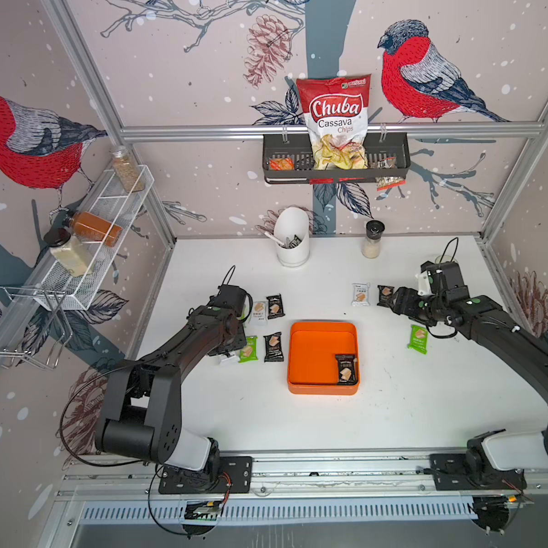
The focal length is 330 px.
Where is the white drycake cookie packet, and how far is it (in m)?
(361, 290), 1.054 m
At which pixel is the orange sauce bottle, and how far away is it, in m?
(88, 224), 0.737 m
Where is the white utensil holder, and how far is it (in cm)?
(292, 225), 108.6 cm
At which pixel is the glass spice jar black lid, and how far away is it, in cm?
(371, 246), 113.4 cm
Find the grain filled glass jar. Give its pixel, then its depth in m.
(132, 181), 0.863 m
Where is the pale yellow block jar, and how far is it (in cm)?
(66, 248), 65.6 cm
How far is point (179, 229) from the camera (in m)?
1.238
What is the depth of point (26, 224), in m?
0.686
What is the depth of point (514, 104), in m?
0.911
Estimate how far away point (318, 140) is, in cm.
87.2
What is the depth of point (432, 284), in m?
0.697
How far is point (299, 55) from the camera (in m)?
0.832
